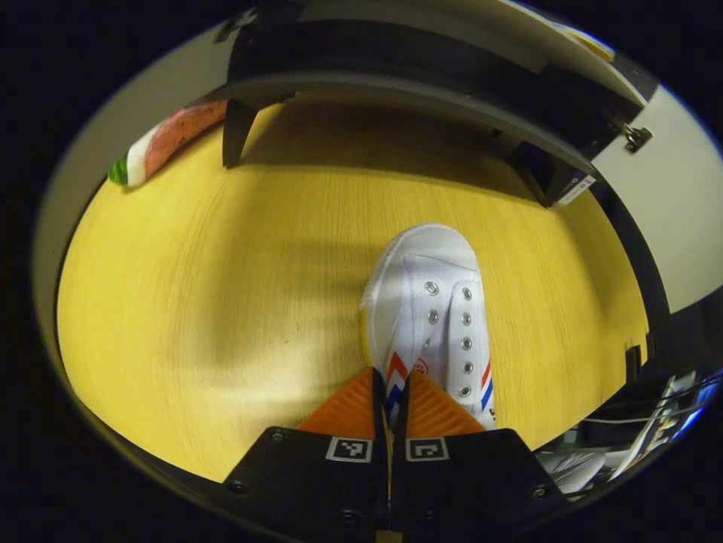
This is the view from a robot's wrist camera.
Is it more than 35 centimetres from the camera to the yellow wood-grain floor near (226, 286)? Reply YES or NO.
NO
Camera-to-spot at pixel (504, 285) range?
22.3 centimetres
Camera distance of the spot at pixel (272, 211)?
21.9 centimetres
Depth check: which is nearer the camera, the spot at pixel (300, 449) or the spot at pixel (361, 158)?
The spot at pixel (300, 449)
From the camera's point of view, is the spot at pixel (336, 126) or the spot at pixel (327, 292) farther away?
The spot at pixel (336, 126)
